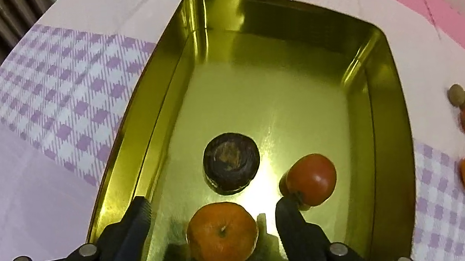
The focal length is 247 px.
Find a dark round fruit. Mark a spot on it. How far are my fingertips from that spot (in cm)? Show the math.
Where the fingertips would meet: at (212, 202), depth ≈ 13.1 cm
Dark round fruit: at (231, 158), depth ≈ 14.9 cm
Ahead = object depth − fingertip depth = 14.9 − 13.1 = 1.8 cm
Right of the fingertips ≈ 1.1 cm
Down from the fingertips ≈ -2.2 cm
Distance = √(ahead² + right² + down²) = √(1.8² + 1.1² + (-2.2)²) = 3.0 cm
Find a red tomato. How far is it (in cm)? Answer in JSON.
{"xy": [313, 178], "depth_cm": 13.5}
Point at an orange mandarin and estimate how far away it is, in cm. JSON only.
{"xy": [223, 236], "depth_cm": 12.1}
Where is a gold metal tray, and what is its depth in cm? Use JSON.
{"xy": [391, 90], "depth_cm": 14.8}
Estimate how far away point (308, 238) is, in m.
0.080
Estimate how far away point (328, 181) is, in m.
0.135
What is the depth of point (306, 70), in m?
0.199
